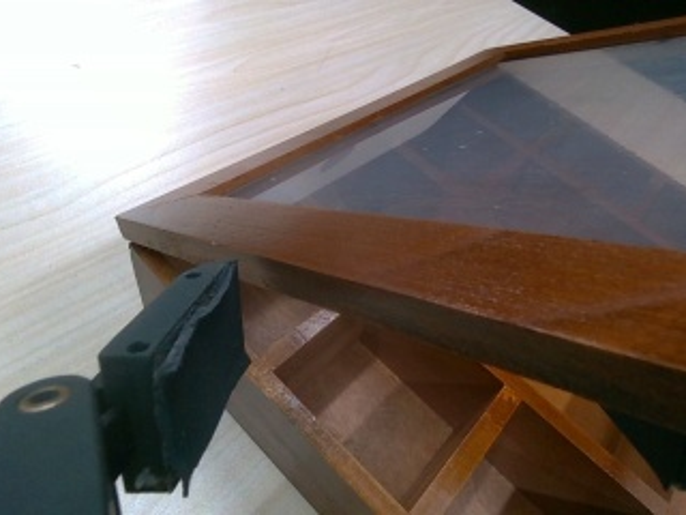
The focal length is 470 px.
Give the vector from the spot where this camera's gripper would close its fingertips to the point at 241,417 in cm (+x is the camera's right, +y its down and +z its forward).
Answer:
(-5.3, 5.4, 6.7)

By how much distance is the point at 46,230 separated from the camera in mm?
223

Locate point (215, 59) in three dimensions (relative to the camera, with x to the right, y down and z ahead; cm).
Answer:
(-9.2, -14.3, 33.9)

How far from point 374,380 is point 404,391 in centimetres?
1.4

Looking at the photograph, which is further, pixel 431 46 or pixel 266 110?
pixel 431 46

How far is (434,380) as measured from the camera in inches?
7.88

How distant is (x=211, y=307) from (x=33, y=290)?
0.531 ft

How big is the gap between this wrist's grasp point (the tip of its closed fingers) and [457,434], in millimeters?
103

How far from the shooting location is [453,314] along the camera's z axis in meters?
0.071

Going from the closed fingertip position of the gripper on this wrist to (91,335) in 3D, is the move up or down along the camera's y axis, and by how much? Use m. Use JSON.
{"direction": "down", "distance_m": 0.025}

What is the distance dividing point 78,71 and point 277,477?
276 mm

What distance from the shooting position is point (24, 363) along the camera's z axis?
184 millimetres

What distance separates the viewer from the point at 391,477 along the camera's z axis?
181 millimetres

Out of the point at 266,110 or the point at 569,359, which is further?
the point at 266,110

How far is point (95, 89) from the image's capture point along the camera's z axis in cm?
29.3

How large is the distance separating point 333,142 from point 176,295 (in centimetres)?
15.9

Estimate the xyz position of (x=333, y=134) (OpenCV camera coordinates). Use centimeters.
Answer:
(-0.5, -6.1, 22.9)

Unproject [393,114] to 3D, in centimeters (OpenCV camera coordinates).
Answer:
(2.7, -7.7, 24.9)

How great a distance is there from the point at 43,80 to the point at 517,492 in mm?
339

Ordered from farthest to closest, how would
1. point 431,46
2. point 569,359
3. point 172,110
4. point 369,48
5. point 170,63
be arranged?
point 431,46
point 369,48
point 170,63
point 172,110
point 569,359

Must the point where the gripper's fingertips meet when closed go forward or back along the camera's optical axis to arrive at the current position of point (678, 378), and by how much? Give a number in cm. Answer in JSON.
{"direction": "back", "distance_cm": 6.3}

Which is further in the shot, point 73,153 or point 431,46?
point 431,46

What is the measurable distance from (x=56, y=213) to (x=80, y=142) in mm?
54

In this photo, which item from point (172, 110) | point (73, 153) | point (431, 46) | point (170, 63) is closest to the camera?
point (73, 153)

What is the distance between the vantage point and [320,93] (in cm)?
34.0

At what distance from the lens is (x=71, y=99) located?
0.925 ft

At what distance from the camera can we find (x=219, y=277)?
9.1cm
